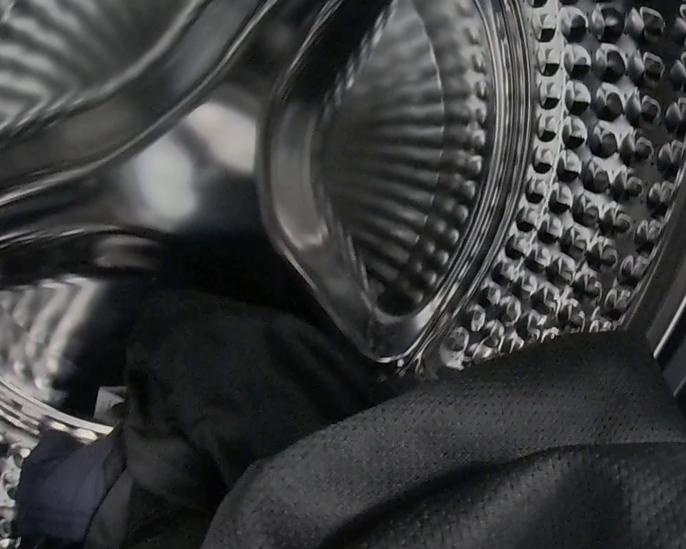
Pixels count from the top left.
Measured from the camera, pixel <533, 243> is 0.285 m away.
From the lens, pixel <408, 103> is about 0.275 m away.
Comparing pixel <624, 281> and pixel <436, 70>, the more distant object is pixel <436, 70>.
Pixel <583, 145> sits 0.228 m from the camera.
